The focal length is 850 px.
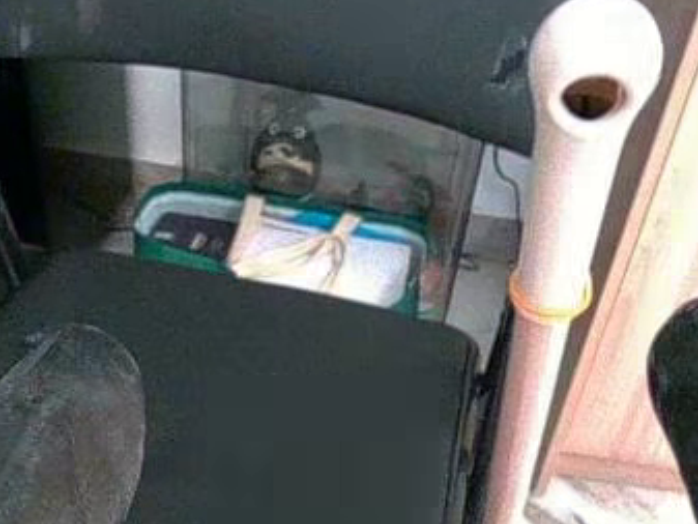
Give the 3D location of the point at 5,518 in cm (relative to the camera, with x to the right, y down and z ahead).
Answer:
(-2.7, 2.0, 6.5)

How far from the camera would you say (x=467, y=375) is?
0.64m

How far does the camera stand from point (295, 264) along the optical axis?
101.9 cm

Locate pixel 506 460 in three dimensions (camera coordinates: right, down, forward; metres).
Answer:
(0.067, 0.085, 0.355)

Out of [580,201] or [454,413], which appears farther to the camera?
[454,413]

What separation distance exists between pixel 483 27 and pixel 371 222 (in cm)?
56.0

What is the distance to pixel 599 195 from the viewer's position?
8.98 inches

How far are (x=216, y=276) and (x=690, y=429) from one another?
631 mm

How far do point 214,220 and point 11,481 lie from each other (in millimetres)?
1041

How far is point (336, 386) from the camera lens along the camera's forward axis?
1.980ft

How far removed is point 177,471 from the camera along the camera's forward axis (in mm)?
517

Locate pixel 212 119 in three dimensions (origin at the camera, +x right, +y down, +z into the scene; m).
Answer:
(-0.206, -0.215, 1.317)

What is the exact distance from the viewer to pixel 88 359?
0.09m

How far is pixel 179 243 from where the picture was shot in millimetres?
1046

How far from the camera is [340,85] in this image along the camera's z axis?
581mm

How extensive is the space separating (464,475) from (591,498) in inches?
23.06

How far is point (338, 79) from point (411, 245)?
51.4cm

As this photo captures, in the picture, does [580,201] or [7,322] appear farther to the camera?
[7,322]

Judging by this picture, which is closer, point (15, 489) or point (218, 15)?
point (15, 489)

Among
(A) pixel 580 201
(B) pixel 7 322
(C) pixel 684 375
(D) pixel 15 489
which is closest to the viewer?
(D) pixel 15 489

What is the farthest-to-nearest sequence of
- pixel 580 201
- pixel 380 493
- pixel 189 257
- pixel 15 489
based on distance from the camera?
pixel 189 257 > pixel 380 493 > pixel 580 201 > pixel 15 489

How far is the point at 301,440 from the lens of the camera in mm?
553

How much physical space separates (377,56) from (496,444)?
0.30 meters
